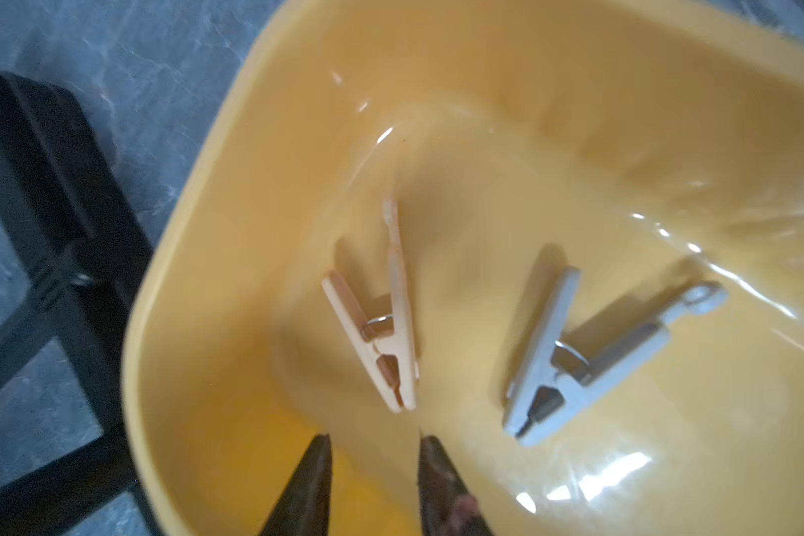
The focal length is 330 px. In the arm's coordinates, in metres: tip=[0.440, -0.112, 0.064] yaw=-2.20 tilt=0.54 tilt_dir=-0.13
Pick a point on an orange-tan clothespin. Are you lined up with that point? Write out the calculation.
Orange-tan clothespin: at (383, 334)
Where the gripper would land: (406, 401)
Error right in the picture ≈ -0.010 m
Error up in the picture ≈ 0.024 m
Picture right, in the arm's axes = (cos(yaw), sin(yaw)) = (cos(-2.20), sin(-2.20)) = (-0.589, -0.808)
Picture up, in the arm's axes = (-sin(yaw), cos(yaw)) = (0.808, -0.589)
Move = error right · picture right + error up · picture up = -0.010 · (-0.589, -0.808) + 0.024 · (0.808, -0.589) = (0.025, -0.006) m
Target = tip + move = (0.440, -0.112) + (0.025, -0.006) = (0.465, -0.118) m
Distance to move = √(0.025² + (-0.006)²) = 0.026 m
Lined up (within 0.02 m)? 0.026 ≥ 0.02, so no
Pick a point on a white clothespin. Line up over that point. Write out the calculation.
White clothespin: at (586, 358)
Where the gripper would land: (406, 401)
Error right in the picture ≈ 0.064 m
Error up in the picture ≈ 0.019 m
Picture right, in the arm's axes = (cos(yaw), sin(yaw)) = (cos(-2.20), sin(-2.20)) = (-0.589, -0.808)
Picture up, in the arm's axes = (-sin(yaw), cos(yaw)) = (0.808, -0.589)
Move = error right · picture right + error up · picture up = 0.064 · (-0.589, -0.808) + 0.019 · (0.808, -0.589) = (-0.022, -0.063) m
Target = tip + move = (0.440, -0.112) + (-0.022, -0.063) = (0.418, -0.175) m
Distance to move = √((-0.022)² + (-0.063)²) = 0.067 m
Lined up already (within 0.02 m)? 0.067 ≥ 0.02, so no
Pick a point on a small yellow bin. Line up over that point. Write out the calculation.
Small yellow bin: at (166, 270)
Where the gripper would land: (406, 401)
Error right in the picture ≈ -0.064 m
Error up in the picture ≈ 0.047 m
Picture right, in the arm's axes = (cos(yaw), sin(yaw)) = (cos(-2.20), sin(-2.20)) = (-0.589, -0.808)
Picture up, in the arm's axes = (-sin(yaw), cos(yaw)) = (0.808, -0.589)
Move = error right · picture right + error up · picture up = -0.064 · (-0.589, -0.808) + 0.047 · (0.808, -0.589) = (0.076, 0.024) m
Target = tip + move = (0.440, -0.112) + (0.076, 0.024) = (0.516, -0.088) m
Distance to move = √(0.076² + 0.024²) = 0.080 m
Lined up already (within 0.02 m)? 0.080 ≥ 0.02, so no
